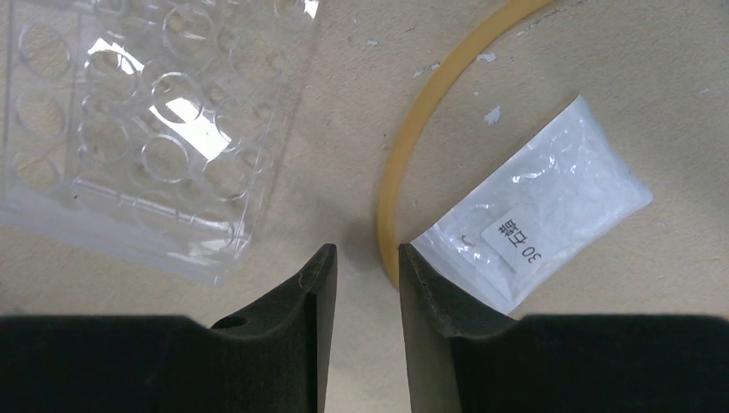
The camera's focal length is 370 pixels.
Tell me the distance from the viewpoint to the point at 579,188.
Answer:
It's 15.2 cm away.
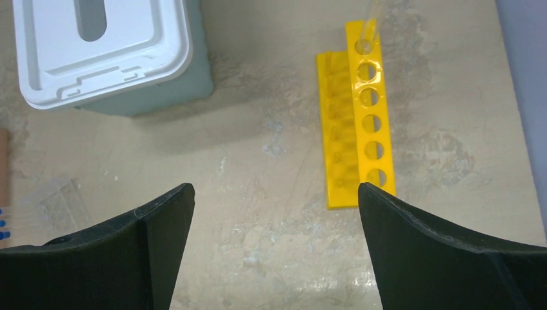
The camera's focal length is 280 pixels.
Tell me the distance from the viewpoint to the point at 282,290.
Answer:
It's 40.9 cm away.
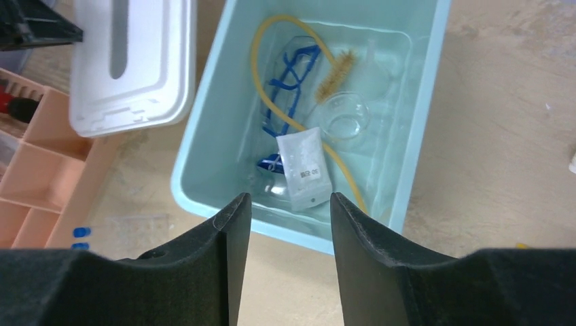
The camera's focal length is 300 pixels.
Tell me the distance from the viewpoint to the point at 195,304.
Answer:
It's 6.5 cm away.
